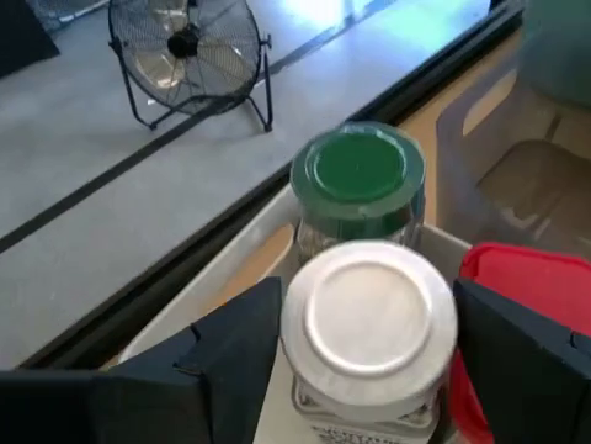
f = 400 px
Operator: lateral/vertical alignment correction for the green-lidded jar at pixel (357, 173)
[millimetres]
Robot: left by 1, up by 27
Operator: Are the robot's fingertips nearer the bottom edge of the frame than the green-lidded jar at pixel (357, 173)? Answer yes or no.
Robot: Yes.
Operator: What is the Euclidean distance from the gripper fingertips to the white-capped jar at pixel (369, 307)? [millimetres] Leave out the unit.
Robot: 14
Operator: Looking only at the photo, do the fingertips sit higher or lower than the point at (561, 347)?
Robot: Higher.
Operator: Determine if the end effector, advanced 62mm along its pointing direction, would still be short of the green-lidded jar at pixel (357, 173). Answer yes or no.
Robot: No.
